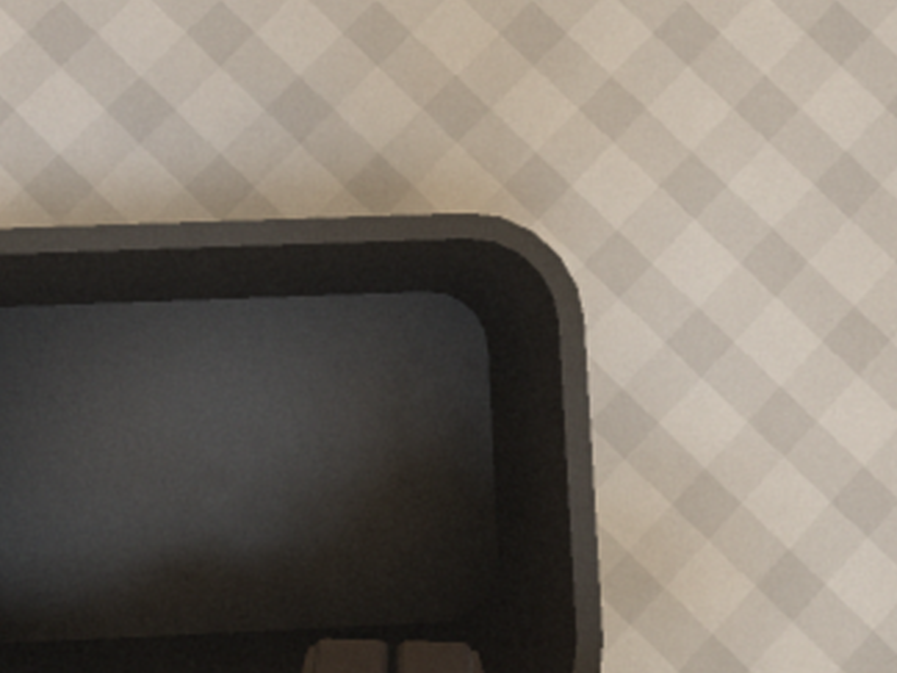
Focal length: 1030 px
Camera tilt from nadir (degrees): 7 deg
